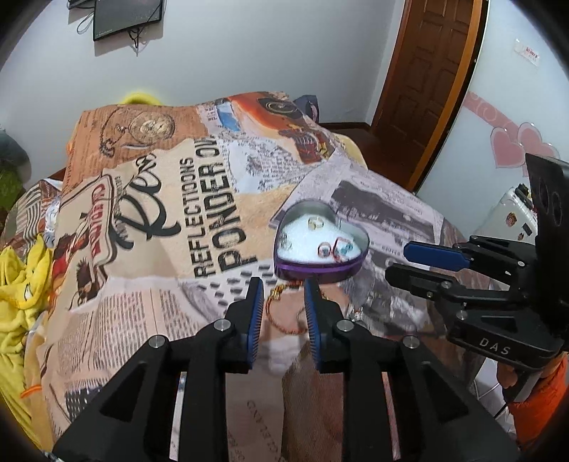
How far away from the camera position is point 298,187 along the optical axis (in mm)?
322

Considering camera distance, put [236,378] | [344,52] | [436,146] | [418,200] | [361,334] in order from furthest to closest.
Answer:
1. [344,52]
2. [436,146]
3. [418,200]
4. [236,378]
5. [361,334]

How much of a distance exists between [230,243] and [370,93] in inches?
87.47

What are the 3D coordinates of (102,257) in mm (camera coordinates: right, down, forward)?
(-199, 31, 175)

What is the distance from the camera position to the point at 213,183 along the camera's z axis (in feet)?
0.995

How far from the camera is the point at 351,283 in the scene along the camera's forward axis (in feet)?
0.714

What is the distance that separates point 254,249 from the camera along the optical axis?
9.62 inches

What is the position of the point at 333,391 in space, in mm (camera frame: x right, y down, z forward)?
(39, 132, 139)

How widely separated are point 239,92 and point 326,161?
1.187 meters

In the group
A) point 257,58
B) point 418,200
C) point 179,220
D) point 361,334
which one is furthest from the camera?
point 257,58

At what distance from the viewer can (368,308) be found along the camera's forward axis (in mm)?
201

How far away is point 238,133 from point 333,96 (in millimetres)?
1477

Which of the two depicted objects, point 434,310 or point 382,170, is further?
point 382,170

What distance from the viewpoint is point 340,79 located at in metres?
1.485

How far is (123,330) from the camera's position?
128mm

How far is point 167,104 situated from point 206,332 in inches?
56.26

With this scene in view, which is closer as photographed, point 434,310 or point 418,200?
point 434,310

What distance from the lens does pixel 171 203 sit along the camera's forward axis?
267 millimetres

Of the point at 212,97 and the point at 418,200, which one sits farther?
the point at 212,97

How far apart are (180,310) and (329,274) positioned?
14.3cm

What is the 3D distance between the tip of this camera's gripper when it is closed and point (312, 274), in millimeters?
78

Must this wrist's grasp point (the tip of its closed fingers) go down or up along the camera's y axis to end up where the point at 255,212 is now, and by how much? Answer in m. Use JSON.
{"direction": "up", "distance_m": 0.056}

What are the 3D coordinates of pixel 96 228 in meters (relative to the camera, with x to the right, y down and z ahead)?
(-0.253, -0.001, 0.212)

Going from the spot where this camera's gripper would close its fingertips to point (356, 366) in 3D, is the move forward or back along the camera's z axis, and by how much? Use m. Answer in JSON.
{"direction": "back", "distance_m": 0.074}

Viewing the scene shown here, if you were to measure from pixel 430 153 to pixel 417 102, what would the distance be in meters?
0.851

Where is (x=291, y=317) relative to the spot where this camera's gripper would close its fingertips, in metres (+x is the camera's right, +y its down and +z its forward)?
(0.006, 0.047, 0.060)

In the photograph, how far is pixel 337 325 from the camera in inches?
3.05
